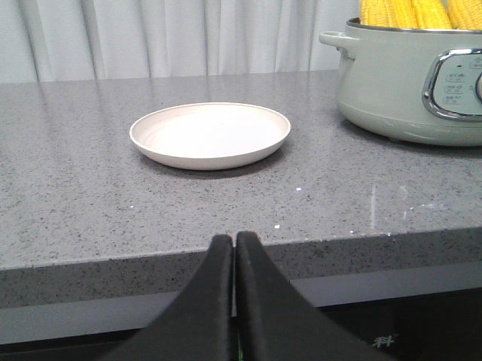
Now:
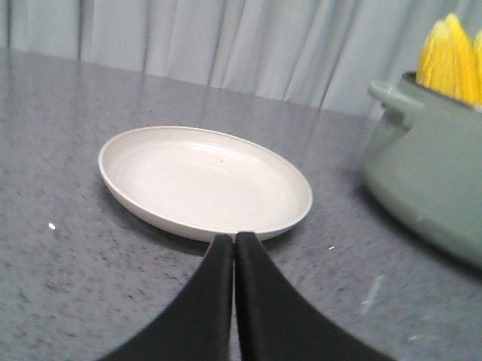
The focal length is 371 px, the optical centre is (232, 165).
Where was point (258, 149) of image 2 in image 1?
[249, 106]
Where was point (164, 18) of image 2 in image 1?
[156, 28]
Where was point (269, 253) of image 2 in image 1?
[264, 168]
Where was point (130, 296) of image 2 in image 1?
[172, 205]
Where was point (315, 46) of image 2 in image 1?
[289, 16]
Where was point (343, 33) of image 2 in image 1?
out of view
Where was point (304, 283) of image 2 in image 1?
[291, 179]
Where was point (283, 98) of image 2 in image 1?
[274, 71]
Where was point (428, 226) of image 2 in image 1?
[386, 126]
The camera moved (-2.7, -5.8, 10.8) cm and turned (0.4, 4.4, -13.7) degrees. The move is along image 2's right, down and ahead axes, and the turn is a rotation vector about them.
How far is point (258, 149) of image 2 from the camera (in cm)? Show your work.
Same point in image 1: (249, 106)
Lens distortion: small
Corrected for the turn = (249, 106) rotated by (-0.4, -4.4, 13.7) degrees = (234, 111)
Parallax in y = 111 − 149 = -38 px
Pixels from centre = 111 − 165 = -54 px
Depth = (focal length × move down − pixels from centre × move ahead) / parallax = (371 × (-5.8) − (-54) × 10.8) / (-38) = (-2151.8 − (-583.2)) / (-38) = -1568.6 / (-38) = 41.3 cm
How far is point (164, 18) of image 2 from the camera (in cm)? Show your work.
Same point in image 1: (156, 28)
Lens distortion: small
Corrected for the turn = (156, 28) rotated by (-0.4, -4.4, 13.7) degrees = (161, 11)
Parallax in y = 11 − 18 = -7 px, too small to triangulate
Depth ≈ 69.3 cm
